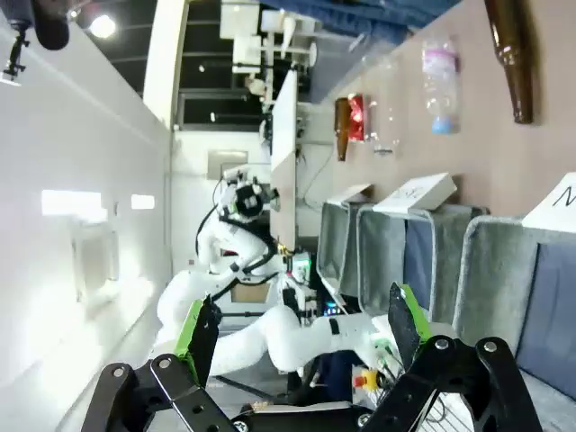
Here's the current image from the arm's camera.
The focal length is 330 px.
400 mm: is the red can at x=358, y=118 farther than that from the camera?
yes
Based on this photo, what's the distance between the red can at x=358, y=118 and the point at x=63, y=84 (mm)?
2770 mm
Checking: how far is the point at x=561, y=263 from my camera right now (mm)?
271 mm
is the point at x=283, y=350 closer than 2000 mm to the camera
yes
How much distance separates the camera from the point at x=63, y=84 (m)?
2.239 m
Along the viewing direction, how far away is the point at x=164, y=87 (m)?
5.038 m
